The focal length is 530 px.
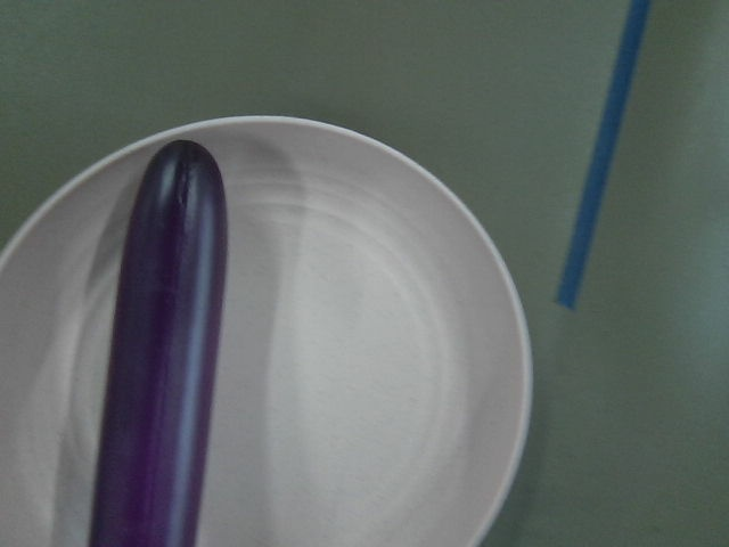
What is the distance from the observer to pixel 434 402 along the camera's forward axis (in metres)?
0.240

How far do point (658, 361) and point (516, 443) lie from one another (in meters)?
0.099

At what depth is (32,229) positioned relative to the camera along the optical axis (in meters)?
0.210

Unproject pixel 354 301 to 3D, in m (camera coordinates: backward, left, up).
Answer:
(-0.240, 0.005, -0.011)

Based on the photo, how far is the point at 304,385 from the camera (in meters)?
0.235

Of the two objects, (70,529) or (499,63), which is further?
(499,63)

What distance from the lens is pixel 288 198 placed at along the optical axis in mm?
237

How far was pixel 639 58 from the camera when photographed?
27.2 centimetres

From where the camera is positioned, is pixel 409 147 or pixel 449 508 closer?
pixel 449 508

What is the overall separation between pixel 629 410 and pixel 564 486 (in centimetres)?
5.0

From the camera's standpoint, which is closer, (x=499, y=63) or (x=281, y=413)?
(x=281, y=413)

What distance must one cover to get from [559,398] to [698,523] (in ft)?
0.324

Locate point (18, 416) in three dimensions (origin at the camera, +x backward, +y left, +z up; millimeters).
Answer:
(-220, 145, -58)

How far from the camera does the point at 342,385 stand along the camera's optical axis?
237 millimetres

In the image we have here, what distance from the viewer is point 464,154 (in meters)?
0.261

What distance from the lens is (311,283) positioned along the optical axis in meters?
0.238

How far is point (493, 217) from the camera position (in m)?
0.259

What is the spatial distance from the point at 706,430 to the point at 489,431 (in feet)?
0.415

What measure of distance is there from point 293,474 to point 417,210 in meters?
0.129

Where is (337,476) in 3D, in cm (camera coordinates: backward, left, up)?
(-23.5, 1.2, -8.9)

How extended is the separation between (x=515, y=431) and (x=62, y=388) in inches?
7.65
